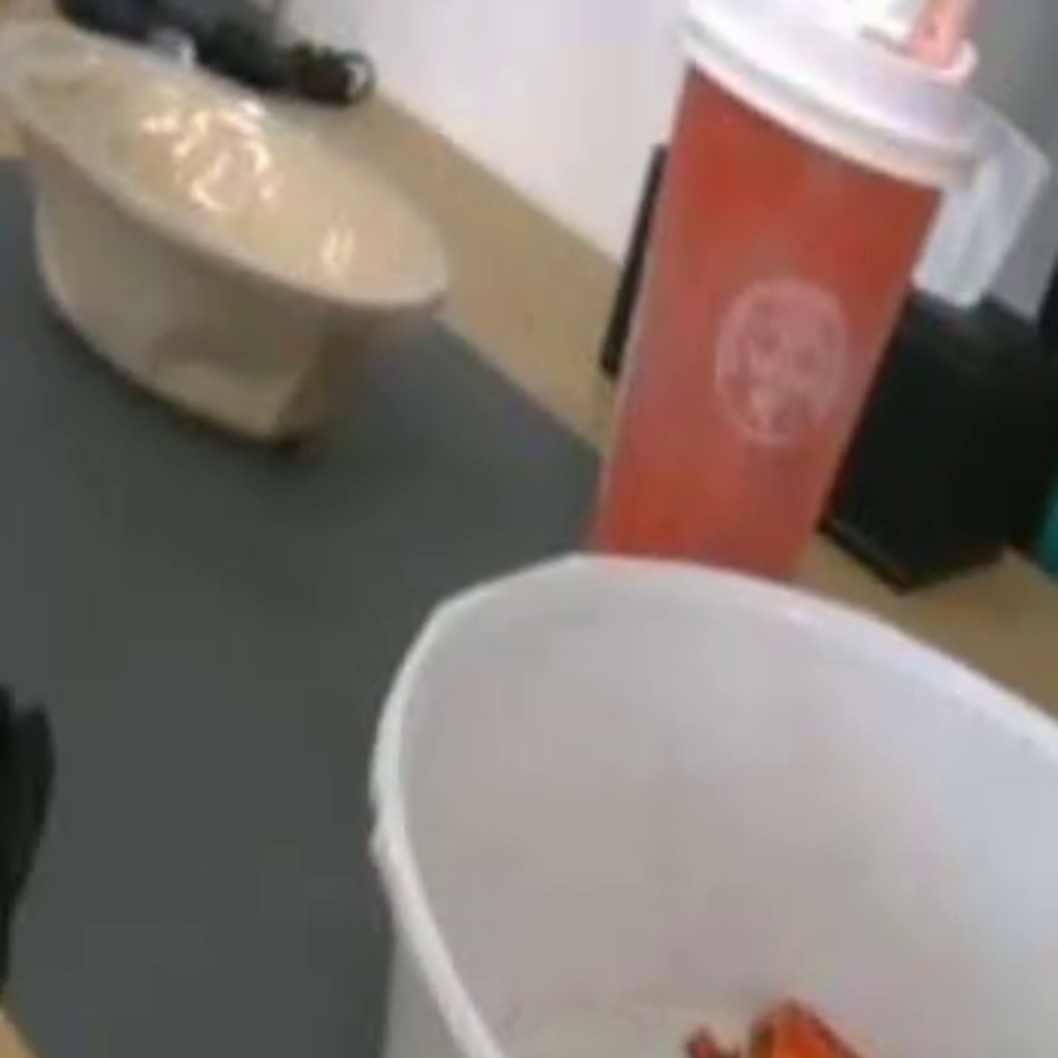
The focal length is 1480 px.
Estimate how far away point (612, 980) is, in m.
0.393
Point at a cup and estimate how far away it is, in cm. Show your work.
Position in the image: (819, 153)
Edges: (646, 255), (900, 303)
Apparent size = sqrt((900 - 646)**2 + (303 - 255)**2) = 258 px
Physical size ~ 7.3 cm
Distance from the camera = focal length * physical size / apparent size = 1480 * 7.3 / 258 = 41.9 cm
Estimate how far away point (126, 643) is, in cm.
47.9
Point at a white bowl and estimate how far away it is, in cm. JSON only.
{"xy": [220, 244], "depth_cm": 51.7}
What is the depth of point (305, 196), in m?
0.646
